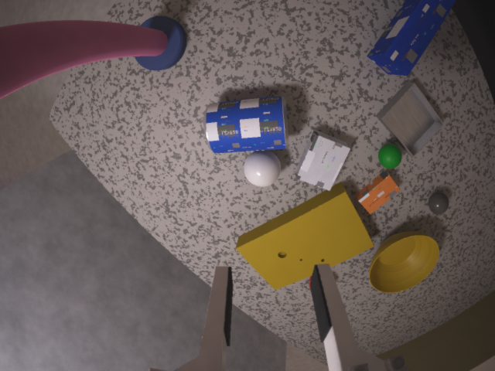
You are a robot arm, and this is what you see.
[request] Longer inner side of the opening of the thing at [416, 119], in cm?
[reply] 8.4cm
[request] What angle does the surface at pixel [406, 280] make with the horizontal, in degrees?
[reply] 64 degrees
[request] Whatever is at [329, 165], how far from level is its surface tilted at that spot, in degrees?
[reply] 0 degrees
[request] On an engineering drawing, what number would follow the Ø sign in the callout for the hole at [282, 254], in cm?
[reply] 1.6cm
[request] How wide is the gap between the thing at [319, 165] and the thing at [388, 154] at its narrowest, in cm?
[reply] 5.3cm
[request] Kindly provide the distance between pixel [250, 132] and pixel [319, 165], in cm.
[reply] 12.2cm
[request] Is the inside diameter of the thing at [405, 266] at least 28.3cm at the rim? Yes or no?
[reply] No
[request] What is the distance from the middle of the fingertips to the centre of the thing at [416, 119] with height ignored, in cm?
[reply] 21.1cm
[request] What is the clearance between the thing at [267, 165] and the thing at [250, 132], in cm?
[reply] 0.5cm
